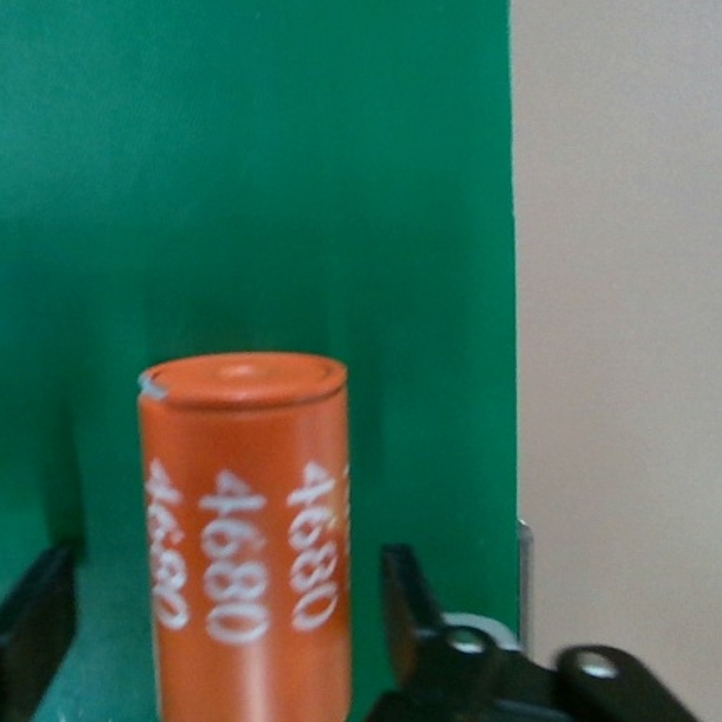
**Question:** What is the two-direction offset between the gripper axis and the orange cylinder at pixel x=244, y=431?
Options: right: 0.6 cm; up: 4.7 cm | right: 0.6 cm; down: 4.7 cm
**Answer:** right: 0.6 cm; up: 4.7 cm

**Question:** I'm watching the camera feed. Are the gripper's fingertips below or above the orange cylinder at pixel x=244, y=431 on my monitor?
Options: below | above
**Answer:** below

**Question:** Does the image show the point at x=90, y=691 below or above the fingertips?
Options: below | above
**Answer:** below

